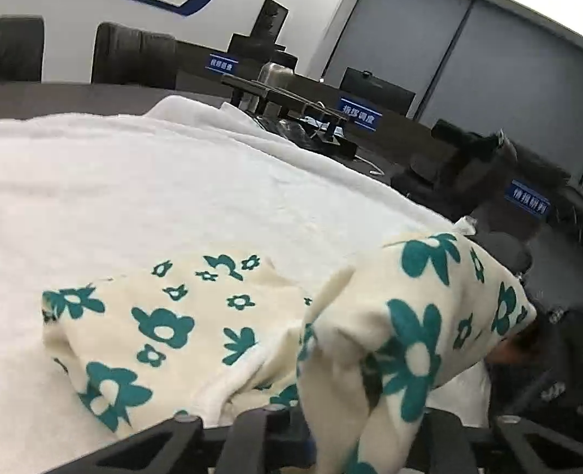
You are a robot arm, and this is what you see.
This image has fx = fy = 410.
Pixel [115, 254] sits 29.0 centimeters from the camera.
The Euclidean distance from pixel [427, 368] to pixel [121, 129] measures 63.8 centimeters.
The Euclidean distance from pixel [115, 254] to pixel [553, 121] measures 445.6 centimeters.
The vector from pixel [200, 161] to pixel [283, 82] has a length of 96.0 centimeters.
